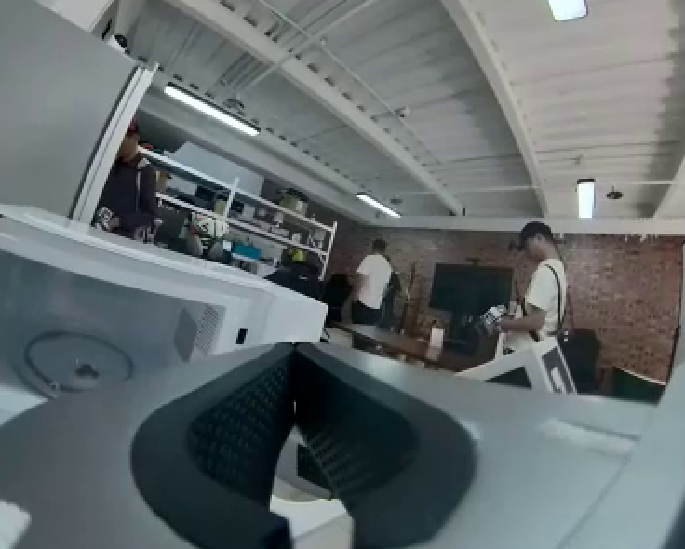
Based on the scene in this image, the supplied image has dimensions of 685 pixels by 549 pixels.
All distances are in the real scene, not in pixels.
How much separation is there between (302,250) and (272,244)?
1.733 ft

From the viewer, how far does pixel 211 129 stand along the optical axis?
10.713 ft

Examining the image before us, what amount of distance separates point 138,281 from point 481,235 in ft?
14.992

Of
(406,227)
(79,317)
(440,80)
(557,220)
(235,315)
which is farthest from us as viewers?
(406,227)

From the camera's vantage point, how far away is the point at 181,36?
1.773 meters

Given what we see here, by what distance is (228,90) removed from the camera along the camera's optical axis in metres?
2.636

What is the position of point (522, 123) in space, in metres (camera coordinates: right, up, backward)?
(1.647, 1.240, -2.081)

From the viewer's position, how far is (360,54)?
1.885 meters

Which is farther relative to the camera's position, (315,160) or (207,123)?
(315,160)

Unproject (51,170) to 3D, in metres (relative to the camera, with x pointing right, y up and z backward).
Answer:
(-0.676, 0.208, -0.416)

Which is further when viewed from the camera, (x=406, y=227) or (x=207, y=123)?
(x=406, y=227)

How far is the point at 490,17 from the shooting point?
129.0 cm

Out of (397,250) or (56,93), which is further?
(397,250)

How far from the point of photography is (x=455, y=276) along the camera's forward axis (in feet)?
13.567

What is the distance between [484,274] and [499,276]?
8.12 inches

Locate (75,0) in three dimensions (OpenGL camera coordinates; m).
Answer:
(-1.164, 1.150, -0.508)

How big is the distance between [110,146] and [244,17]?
2059 millimetres

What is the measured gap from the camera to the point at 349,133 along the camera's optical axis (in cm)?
324.5

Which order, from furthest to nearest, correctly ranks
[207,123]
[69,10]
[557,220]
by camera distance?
[557,220], [207,123], [69,10]

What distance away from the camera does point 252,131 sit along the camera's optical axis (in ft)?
8.964

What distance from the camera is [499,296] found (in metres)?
3.685

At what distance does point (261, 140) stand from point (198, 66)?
1429 mm

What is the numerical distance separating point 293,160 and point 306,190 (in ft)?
1.781
